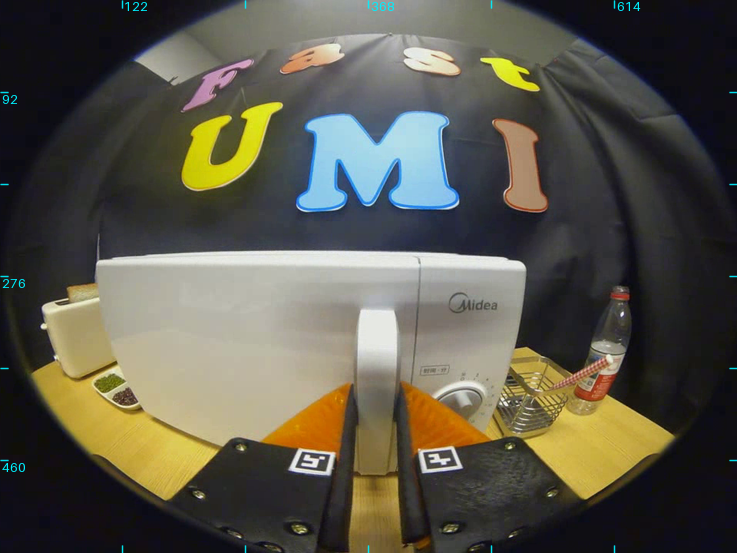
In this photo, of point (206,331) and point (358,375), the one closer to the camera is point (358,375).
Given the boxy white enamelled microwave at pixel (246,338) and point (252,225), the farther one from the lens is point (252,225).
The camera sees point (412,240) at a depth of 509 millimeters.
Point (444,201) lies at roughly 497 millimeters from the camera.
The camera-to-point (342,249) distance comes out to 516 millimeters.
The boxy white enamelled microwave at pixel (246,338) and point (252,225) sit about 465 millimeters from each other.
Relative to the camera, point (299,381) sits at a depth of 138 millimeters.
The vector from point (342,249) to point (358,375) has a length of 426 millimeters.
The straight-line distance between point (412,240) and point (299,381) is 426 millimeters.
